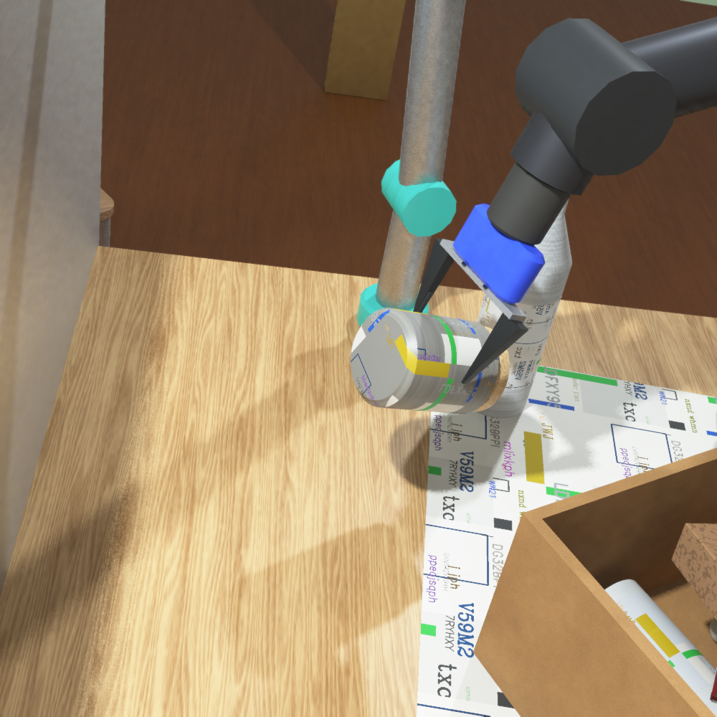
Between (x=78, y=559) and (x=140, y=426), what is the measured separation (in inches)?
7.14

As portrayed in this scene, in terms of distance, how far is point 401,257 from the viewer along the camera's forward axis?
1.237 meters

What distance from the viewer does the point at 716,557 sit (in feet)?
2.858

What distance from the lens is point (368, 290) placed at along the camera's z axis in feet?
4.285

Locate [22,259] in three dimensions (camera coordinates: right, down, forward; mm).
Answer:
(-257, -76, 861)

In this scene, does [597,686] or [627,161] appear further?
[627,161]

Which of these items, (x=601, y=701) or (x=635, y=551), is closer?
(x=601, y=701)

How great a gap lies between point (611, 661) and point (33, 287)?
53.9 cm

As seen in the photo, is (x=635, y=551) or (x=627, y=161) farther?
(x=635, y=551)

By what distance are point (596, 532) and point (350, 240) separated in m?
2.311

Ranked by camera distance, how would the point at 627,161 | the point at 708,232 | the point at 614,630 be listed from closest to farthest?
the point at 614,630 < the point at 627,161 < the point at 708,232

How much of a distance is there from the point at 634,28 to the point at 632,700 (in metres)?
4.610

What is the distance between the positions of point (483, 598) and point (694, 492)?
0.207 metres

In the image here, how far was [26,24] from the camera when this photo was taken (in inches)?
30.64

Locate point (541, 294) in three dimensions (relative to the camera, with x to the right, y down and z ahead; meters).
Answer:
(0.182, -0.064, 1.116)

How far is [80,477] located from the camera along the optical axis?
3.429 feet

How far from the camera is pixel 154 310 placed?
1.268 metres

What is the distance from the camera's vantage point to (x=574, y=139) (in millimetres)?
842

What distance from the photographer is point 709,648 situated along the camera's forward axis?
1001 mm

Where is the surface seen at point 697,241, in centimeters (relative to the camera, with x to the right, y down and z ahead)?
(105.4, -36.2, 349.3)

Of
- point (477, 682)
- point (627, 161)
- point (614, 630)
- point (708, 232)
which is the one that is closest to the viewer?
point (614, 630)

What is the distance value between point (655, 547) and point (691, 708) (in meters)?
0.266

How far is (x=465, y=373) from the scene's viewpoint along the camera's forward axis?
96.9 centimetres
